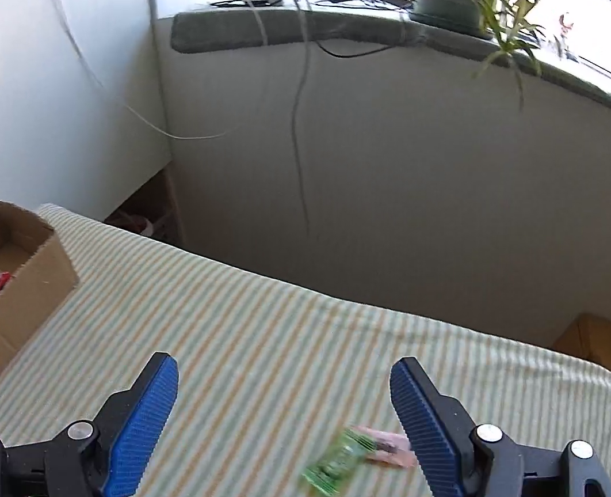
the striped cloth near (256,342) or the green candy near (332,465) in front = the green candy
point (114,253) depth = 32.0 centimeters
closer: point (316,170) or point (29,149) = point (29,149)
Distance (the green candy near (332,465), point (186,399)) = 10.9 centimeters
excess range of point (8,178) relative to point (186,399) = 13.3 centimeters
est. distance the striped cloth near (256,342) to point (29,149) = 43.0 centimeters
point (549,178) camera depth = 45.3 centimeters
